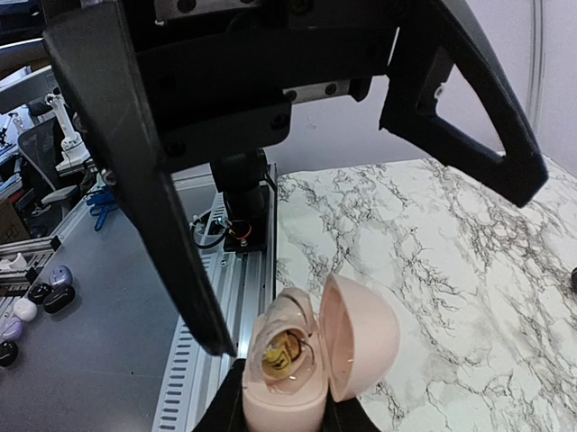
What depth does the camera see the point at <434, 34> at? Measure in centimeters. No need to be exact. 9 cm
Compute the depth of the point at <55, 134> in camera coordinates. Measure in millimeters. 1326 mm
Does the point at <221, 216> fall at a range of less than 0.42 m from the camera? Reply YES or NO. NO
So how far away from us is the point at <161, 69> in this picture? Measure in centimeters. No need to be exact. 8 cm
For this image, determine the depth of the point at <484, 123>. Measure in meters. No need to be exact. 0.67 m
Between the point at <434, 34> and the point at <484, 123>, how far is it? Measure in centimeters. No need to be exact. 78 cm
